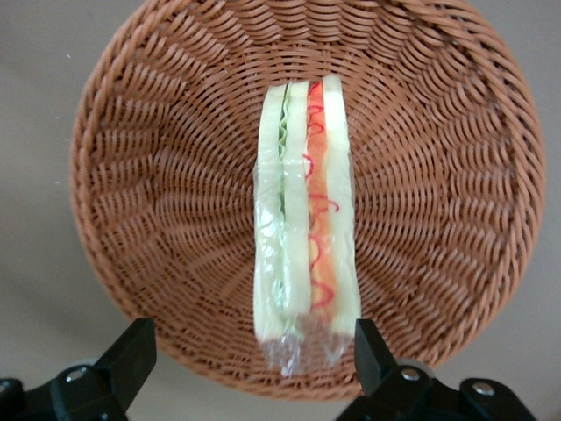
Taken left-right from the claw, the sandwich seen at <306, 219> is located 2.4 cm right.
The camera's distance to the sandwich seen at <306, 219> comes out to 16.7 cm.
